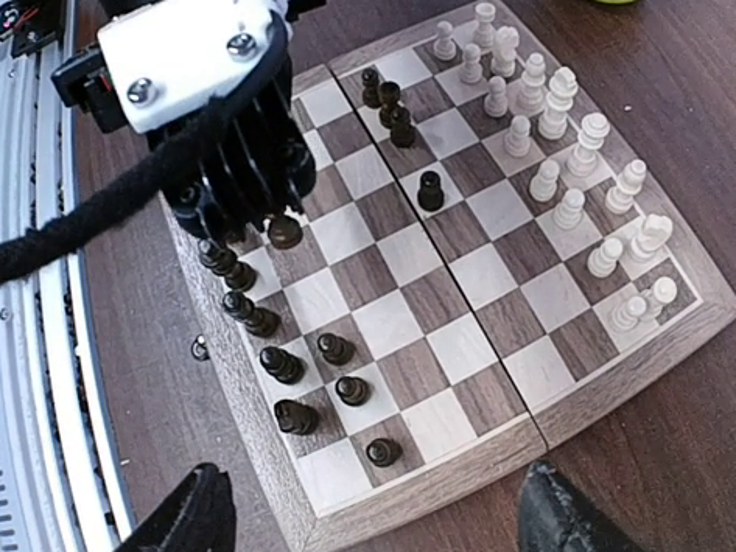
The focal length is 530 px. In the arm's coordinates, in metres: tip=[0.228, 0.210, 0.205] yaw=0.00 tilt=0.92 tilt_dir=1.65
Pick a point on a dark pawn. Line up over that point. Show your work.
Dark pawn: at (296, 417)
Where the gripper would land: (408, 478)
Offset right in the image: about -0.051 m
Offset up in the image: about 0.030 m
Image right, in the arm's axes = (cos(yaw), sin(yaw)) = (cos(0.00), sin(0.00)) = (1.000, 0.000)
Image up, in the arm's axes = (-sin(yaw), cos(yaw)) = (0.000, 1.000)
Move = offset right * image right + offset up * image up = -0.051 * (1.000, 0.000) + 0.030 * (0.000, 1.000) = (-0.051, 0.030) m
Target = tip + move = (0.228, 0.210) + (-0.051, 0.030) = (0.177, 0.240) m
Distance to move = sqrt((-0.051)^2 + 0.030^2) = 0.059 m
Lined up before moving (within 0.02 m)? 0.059 >= 0.02, so no
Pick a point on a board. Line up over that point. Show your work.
Board: at (472, 308)
Where the gripper would land: (408, 478)
Offset right in the image: about 0.037 m
Offset up in the image: about 0.088 m
Image right, in the arm's axes = (cos(yaw), sin(yaw)) = (cos(0.00), sin(0.00)) = (1.000, 0.000)
Image up, in the arm's axes = (-sin(yaw), cos(yaw)) = (0.000, 1.000)
Move = offset right * image right + offset up * image up = 0.037 * (1.000, 0.000) + 0.088 * (0.000, 1.000) = (0.037, 0.088) m
Target = tip + move = (0.228, 0.210) + (0.037, 0.088) = (0.265, 0.298) m
Distance to move = sqrt(0.037^2 + 0.088^2) = 0.095 m
Lined up before moving (within 0.02 m)? 0.095 >= 0.02, so no
